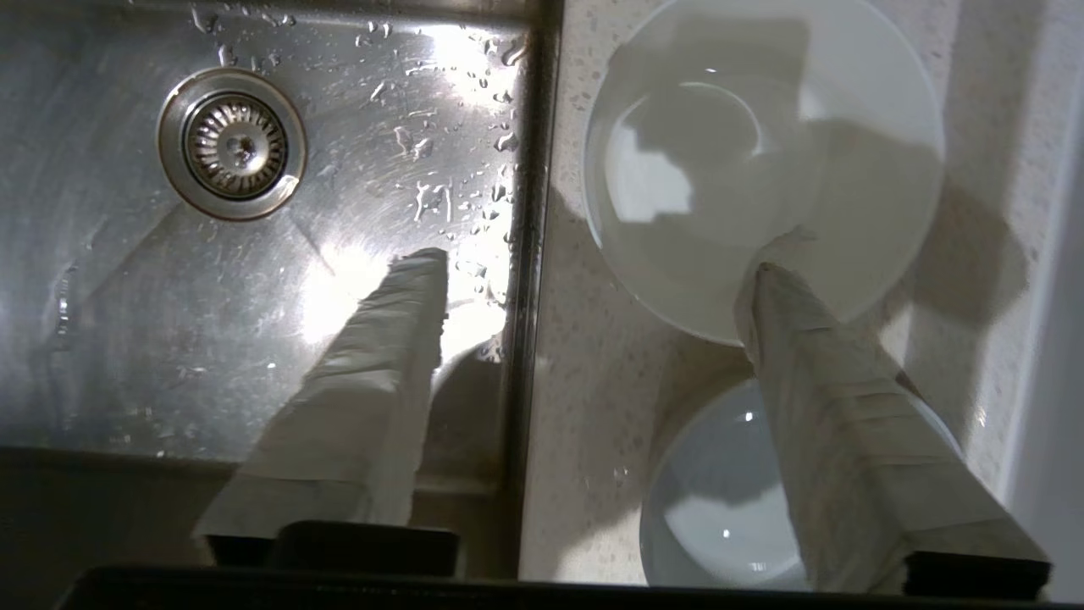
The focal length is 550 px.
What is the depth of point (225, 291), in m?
0.455
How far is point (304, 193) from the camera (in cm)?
44.9
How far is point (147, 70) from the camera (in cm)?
43.9
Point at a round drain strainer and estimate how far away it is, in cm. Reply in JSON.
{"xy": [231, 134], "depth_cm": 44.7}
